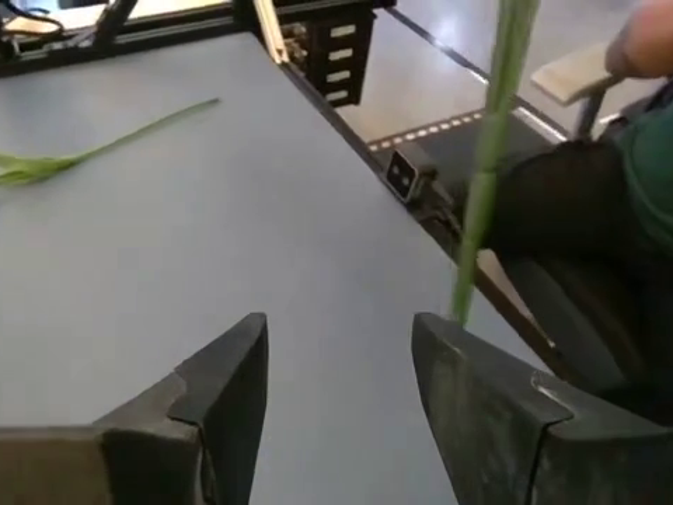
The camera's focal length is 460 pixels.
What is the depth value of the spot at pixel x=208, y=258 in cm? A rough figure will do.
42 cm

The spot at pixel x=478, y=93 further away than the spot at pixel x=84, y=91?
Yes

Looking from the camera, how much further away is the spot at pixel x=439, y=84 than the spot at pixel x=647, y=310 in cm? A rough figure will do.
166 cm

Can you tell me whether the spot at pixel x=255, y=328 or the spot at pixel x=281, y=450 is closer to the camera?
The spot at pixel x=255, y=328

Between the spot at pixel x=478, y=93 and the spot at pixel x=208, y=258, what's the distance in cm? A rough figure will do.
236 cm

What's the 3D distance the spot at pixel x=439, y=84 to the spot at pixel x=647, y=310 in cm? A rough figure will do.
193 cm

